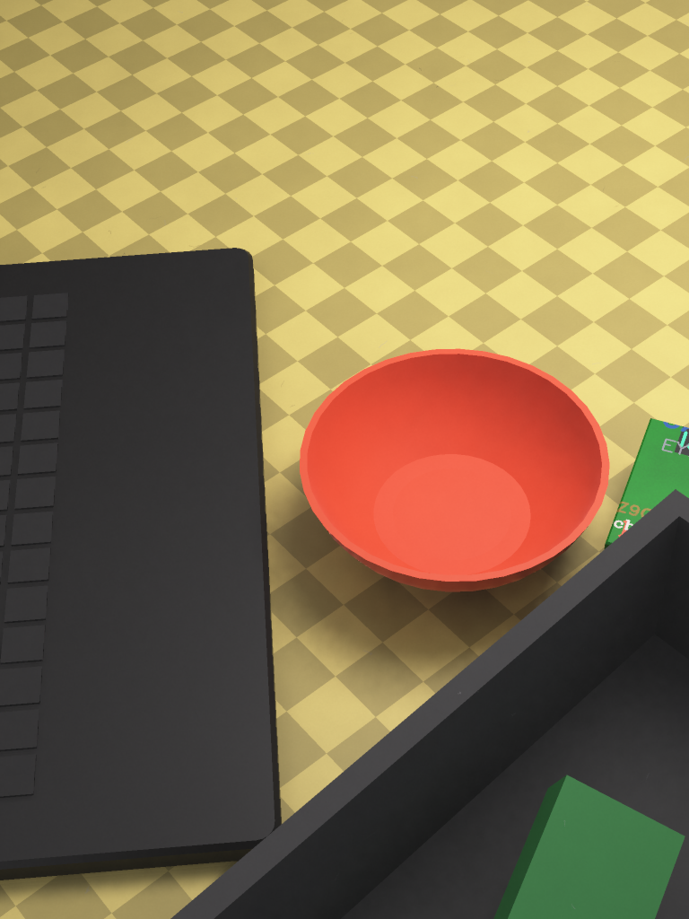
[INFO] the spot at pixel (649,618) distance from viewpoint: 571 mm
[INFO] the bowl located at (454,468) distance from viewpoint: 644 mm
[INFO] the spot at pixel (35,519) distance from viewpoint: 621 mm
[INFO] the spot at pixel (578,351) distance from viewpoint: 693 mm
